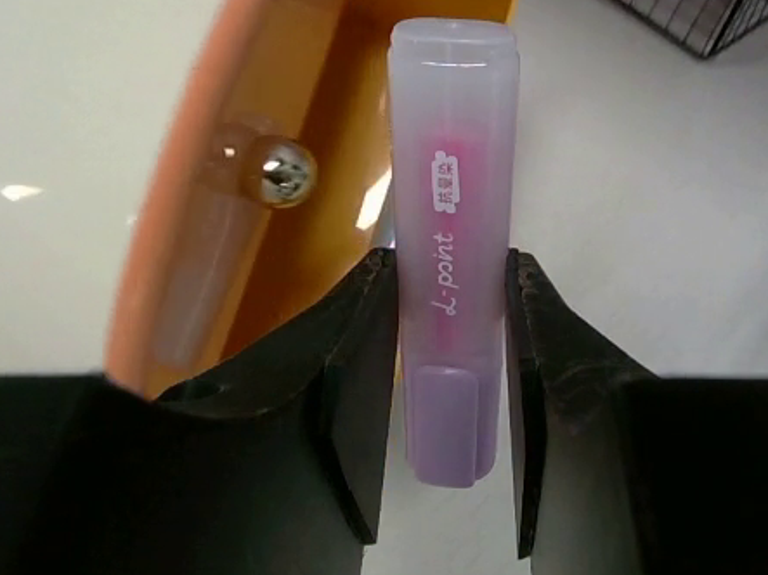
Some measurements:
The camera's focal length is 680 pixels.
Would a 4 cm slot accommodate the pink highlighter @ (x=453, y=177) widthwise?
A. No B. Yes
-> B
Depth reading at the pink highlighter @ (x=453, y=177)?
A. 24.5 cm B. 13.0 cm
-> B
